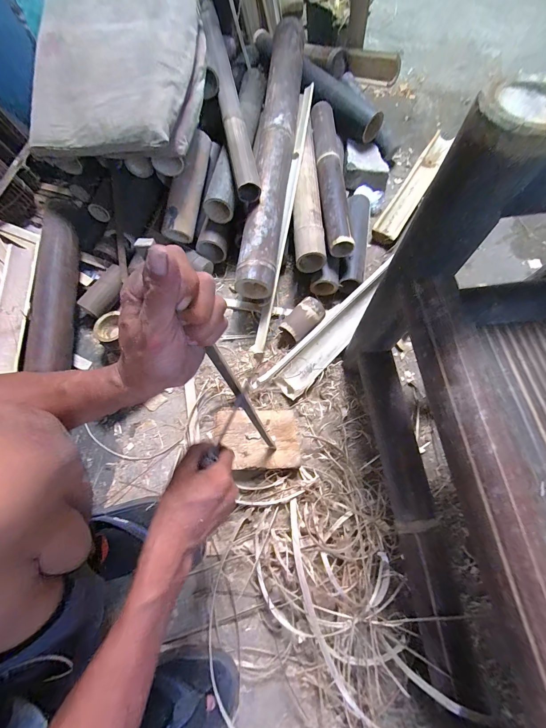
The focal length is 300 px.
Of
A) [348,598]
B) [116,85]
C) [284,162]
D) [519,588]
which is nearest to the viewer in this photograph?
[519,588]

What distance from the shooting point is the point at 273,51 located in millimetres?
777

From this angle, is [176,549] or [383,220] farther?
[383,220]

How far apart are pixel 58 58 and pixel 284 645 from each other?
3.683 ft

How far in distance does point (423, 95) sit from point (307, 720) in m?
1.62

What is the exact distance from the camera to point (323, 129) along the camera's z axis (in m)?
0.77

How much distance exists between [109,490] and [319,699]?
497mm

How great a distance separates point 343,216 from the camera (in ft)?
2.16

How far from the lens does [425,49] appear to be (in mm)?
1067

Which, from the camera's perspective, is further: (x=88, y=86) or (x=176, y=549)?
(x=88, y=86)

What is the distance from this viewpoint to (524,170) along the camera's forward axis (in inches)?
9.16

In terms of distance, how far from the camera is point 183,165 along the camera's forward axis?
64.8 centimetres

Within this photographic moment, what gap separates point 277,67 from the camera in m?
0.76

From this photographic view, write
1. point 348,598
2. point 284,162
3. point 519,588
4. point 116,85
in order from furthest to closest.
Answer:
point 284,162 > point 116,85 > point 348,598 > point 519,588

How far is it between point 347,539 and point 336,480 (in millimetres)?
100

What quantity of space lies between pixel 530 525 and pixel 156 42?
924 mm

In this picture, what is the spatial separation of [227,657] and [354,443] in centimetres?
41.9

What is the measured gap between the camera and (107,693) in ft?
0.80

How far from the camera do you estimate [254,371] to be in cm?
66.9

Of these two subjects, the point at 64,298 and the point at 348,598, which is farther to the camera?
the point at 64,298

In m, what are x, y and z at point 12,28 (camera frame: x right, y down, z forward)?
(-0.525, -0.678, 0.607)

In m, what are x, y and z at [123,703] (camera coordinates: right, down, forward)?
(-0.122, 0.277, 0.245)

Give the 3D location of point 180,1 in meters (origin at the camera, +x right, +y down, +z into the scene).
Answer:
(-0.185, -0.725, 0.601)
